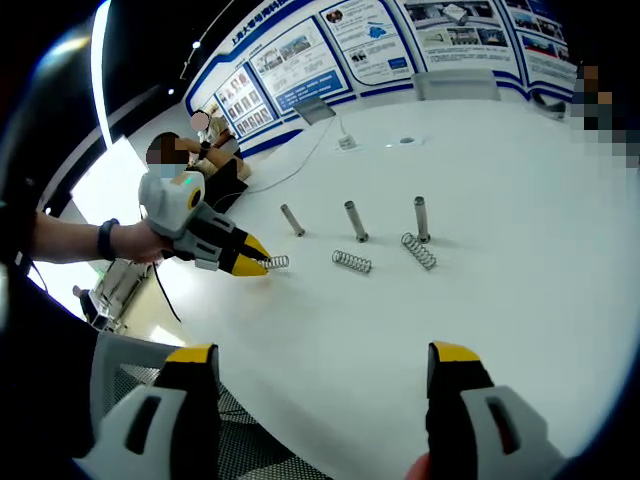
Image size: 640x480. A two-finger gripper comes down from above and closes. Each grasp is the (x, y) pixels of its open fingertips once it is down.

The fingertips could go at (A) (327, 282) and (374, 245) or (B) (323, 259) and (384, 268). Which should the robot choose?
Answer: B

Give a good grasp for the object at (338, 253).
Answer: [[343, 274], [359, 252]]

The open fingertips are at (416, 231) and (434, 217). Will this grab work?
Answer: Yes

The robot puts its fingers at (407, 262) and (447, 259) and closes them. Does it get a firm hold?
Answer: No

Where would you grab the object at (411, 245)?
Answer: [[408, 225], [433, 228]]

